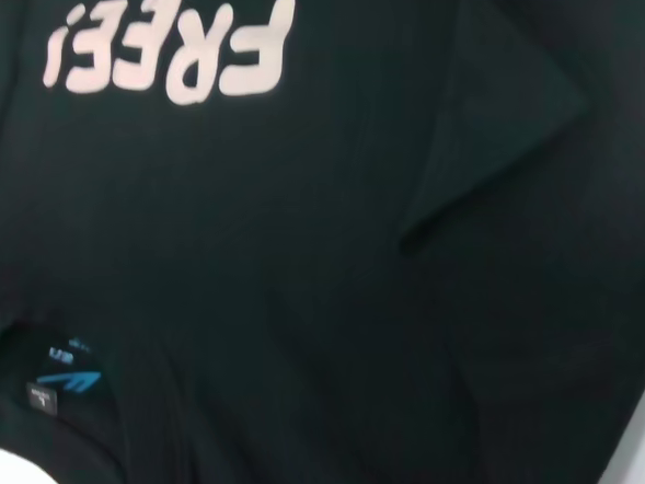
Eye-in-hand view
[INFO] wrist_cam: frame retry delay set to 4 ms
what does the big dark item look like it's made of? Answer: soft fabric, probably cotton
By what amount is pixel (410, 15) deeper than pixel (513, 237)? Reply in plain English. Answer: Seen from the camera, pixel (410, 15) lies further off than pixel (513, 237) by about 44 millimeters.
Guess how far pixel (185, 393) is from the lens. Reply in plain English. Answer: From where the picture was taken, pixel (185, 393) is about 270 millimeters away.
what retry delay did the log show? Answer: 4 ms
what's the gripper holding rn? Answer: nothing that I can see, no gripper in view
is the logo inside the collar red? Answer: no, it's blue
I want to know how far pixel (419, 442) is from the camera. Reply in plain English. Answer: The estimated depth of pixel (419, 442) from the camera is 213 millimeters.
Which is the closer of the two, the shirt at (311, 253) or pixel (84, 242)? Reply in plain English. Answer: Between the shirt at (311, 253) and pixel (84, 242), the one more in the foreground is the shirt at (311, 253).
